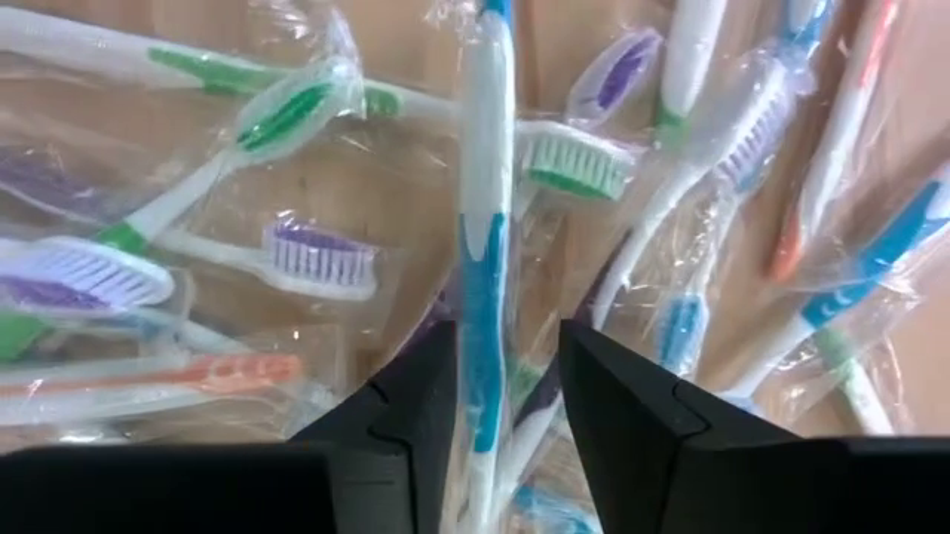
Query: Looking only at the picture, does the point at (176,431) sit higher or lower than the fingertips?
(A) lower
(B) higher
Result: A
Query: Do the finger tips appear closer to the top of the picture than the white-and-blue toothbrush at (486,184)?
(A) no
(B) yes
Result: A
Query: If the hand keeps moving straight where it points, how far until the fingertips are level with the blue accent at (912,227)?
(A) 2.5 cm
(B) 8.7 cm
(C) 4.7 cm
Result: C
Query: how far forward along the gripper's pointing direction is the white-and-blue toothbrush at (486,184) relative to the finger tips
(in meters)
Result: 0.014 m
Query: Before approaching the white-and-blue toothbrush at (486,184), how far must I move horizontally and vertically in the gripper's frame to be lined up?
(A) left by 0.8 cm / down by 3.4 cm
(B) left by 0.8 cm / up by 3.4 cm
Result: B
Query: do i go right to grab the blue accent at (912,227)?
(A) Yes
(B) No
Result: A
